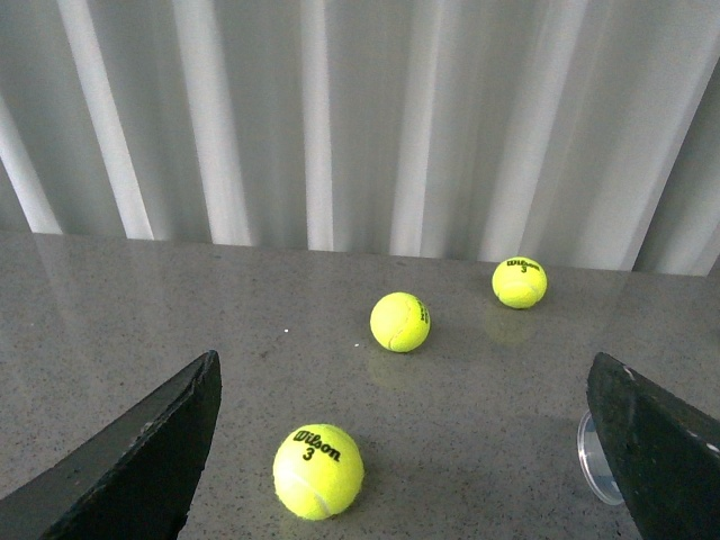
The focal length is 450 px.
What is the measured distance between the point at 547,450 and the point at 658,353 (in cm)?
23.7

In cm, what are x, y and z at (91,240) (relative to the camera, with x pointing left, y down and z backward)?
(42.8, -5.8, -71.2)

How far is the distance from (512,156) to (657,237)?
0.935 ft

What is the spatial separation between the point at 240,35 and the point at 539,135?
0.413 m

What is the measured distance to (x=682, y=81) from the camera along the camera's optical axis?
559mm

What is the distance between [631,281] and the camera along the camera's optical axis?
685 millimetres

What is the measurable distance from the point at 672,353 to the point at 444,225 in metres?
0.340

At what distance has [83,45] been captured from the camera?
1.829 feet

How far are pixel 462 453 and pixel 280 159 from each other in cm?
47.5

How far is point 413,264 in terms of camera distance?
0.690 m

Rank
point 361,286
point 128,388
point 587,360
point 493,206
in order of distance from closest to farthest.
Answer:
point 128,388 → point 587,360 → point 361,286 → point 493,206

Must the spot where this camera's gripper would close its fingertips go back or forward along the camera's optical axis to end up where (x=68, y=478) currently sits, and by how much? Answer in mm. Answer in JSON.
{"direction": "back", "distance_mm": 39}

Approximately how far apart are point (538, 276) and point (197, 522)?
1.527 feet

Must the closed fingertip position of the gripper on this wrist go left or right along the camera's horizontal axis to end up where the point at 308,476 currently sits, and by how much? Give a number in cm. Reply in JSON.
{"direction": "left", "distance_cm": 4.5}

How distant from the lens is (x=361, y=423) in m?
0.425

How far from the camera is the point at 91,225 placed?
2.482ft

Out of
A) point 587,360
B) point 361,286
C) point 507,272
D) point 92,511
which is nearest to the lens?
point 92,511

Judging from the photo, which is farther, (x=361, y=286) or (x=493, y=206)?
(x=493, y=206)

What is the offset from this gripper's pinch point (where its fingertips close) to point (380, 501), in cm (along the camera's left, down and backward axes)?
(-0.8, 15.9, -25.8)

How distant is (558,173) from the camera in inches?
25.21

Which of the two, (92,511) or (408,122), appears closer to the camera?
(92,511)

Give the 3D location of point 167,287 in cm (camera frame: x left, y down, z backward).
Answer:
(26.1, 1.5, -60.7)

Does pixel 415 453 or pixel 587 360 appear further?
pixel 587 360

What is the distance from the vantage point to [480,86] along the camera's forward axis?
59.1cm

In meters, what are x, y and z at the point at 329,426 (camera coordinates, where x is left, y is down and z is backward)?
(0.024, 0.120, -0.359)

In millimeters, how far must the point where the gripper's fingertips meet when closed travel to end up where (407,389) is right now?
378

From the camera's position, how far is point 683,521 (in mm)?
75
